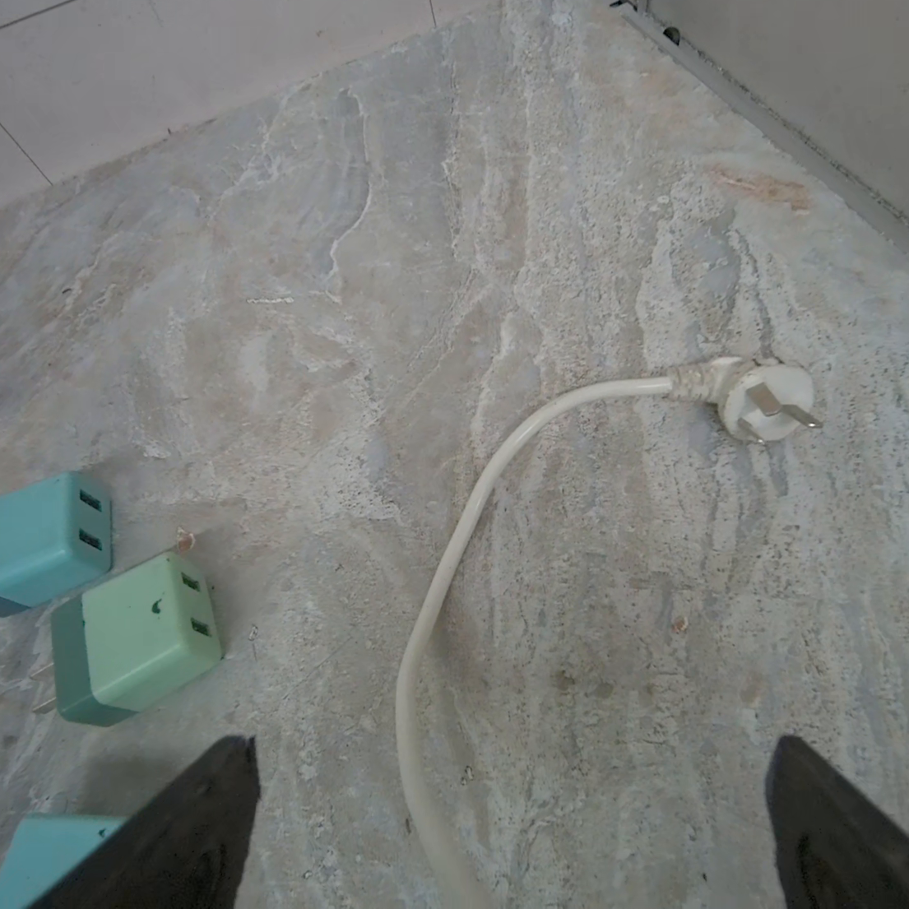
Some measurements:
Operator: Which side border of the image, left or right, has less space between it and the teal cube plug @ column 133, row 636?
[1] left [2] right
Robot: [1] left
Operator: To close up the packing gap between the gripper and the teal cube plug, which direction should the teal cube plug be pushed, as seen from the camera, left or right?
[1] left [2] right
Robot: [2] right
